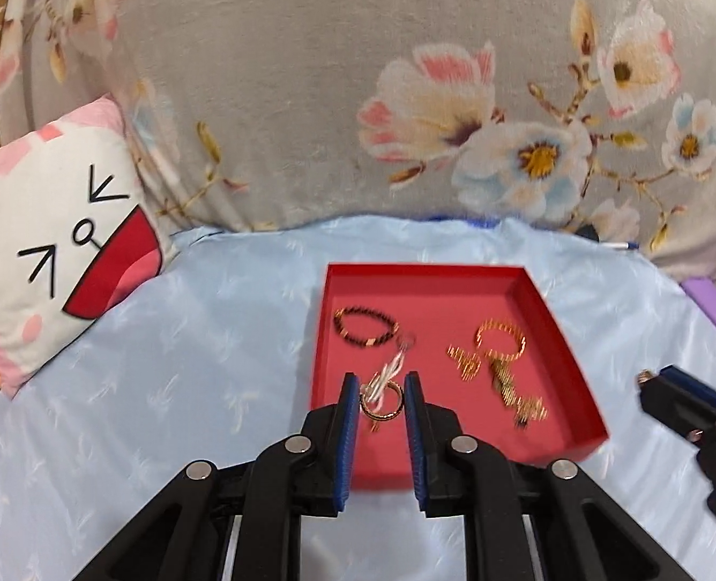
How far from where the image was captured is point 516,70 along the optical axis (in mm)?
307

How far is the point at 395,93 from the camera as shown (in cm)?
35.6

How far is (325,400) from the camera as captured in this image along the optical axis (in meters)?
0.29

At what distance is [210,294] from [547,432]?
40.6 centimetres

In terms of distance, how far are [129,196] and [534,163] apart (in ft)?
1.94

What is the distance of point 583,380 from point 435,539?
18.7cm

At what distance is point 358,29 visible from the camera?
29.3 centimetres

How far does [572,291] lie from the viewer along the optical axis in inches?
15.05

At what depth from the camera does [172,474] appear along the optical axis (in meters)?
0.22

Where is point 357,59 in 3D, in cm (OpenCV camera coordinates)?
(-0.6, -27.6, 32.4)

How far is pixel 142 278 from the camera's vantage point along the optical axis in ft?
1.31

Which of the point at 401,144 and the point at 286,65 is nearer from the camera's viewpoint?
the point at 286,65

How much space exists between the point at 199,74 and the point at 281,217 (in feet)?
0.86

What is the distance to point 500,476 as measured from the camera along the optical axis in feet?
0.20

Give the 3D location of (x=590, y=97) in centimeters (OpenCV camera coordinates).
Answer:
(30.8, -26.6, 30.6)

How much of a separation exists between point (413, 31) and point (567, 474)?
415 mm

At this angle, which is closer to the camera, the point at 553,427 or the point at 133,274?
the point at 553,427

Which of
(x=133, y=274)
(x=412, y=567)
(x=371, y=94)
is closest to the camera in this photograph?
(x=412, y=567)

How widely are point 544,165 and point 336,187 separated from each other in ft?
1.03

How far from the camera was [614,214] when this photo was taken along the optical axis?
0.44 meters

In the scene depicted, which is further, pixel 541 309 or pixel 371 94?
pixel 371 94

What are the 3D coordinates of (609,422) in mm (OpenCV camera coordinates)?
(256, 136, 244)

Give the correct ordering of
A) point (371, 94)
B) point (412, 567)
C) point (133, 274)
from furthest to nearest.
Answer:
point (133, 274) → point (371, 94) → point (412, 567)
